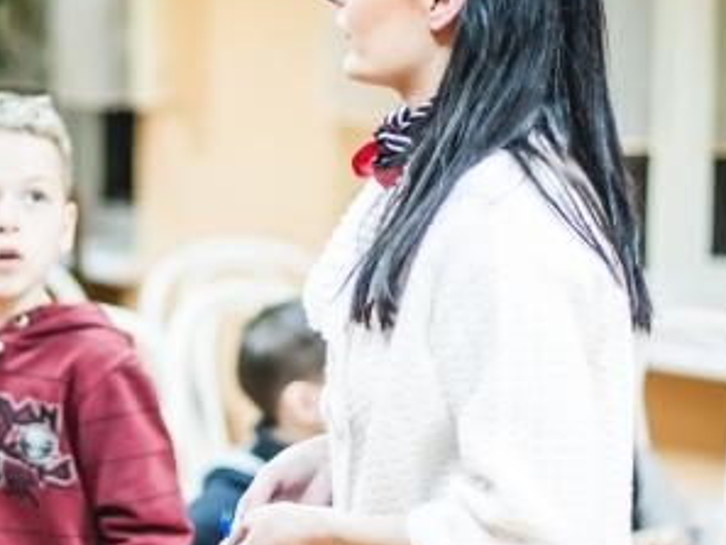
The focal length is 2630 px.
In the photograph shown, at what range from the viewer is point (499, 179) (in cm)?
173

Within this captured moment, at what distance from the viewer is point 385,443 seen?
1739 millimetres

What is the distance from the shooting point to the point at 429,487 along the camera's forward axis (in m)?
1.74

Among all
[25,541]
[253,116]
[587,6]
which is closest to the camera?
[587,6]

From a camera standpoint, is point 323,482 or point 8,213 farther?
point 8,213

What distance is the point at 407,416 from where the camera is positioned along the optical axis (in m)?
1.73

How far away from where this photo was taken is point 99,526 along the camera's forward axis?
2377 millimetres

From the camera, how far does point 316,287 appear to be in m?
1.86

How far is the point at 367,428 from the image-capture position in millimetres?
1755

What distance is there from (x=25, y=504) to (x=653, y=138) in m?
2.57

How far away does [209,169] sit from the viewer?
564 cm

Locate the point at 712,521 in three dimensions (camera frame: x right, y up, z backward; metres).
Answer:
(0.64, -0.46, -4.83)

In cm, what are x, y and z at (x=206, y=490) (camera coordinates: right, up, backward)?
(-19, -27, -321)

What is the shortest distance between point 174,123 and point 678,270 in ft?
4.38

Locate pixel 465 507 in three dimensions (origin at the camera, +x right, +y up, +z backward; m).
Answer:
(0.07, -0.15, -1.68)

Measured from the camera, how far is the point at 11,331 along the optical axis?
7.92ft

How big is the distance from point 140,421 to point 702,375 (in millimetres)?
2564

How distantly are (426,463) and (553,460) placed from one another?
9 centimetres

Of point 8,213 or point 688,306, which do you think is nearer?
point 8,213

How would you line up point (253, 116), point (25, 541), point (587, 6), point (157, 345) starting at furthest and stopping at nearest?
point (253, 116) > point (157, 345) > point (25, 541) > point (587, 6)

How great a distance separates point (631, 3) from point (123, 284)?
172 centimetres

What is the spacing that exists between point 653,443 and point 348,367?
3.32m

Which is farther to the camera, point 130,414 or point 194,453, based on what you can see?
point 194,453
